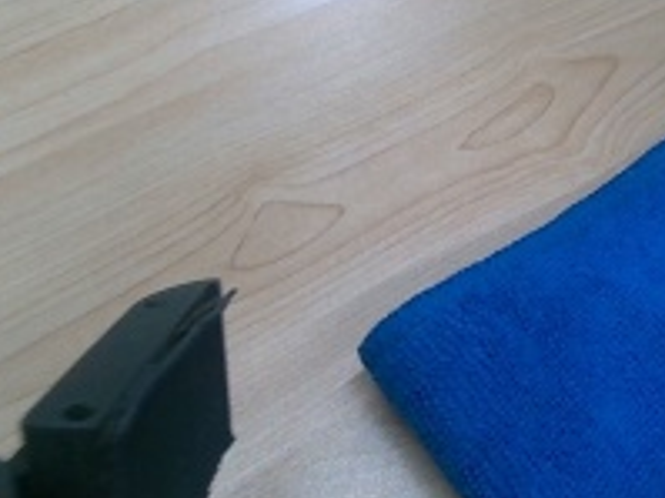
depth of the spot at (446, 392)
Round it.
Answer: Around 6 inches.
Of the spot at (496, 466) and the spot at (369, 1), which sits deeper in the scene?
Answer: The spot at (369, 1).
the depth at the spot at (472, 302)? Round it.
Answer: Around 6 inches.
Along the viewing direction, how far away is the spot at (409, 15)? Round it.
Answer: Around 9 inches.
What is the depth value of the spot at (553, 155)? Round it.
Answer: Around 8 inches.
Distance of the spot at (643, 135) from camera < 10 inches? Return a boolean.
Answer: True
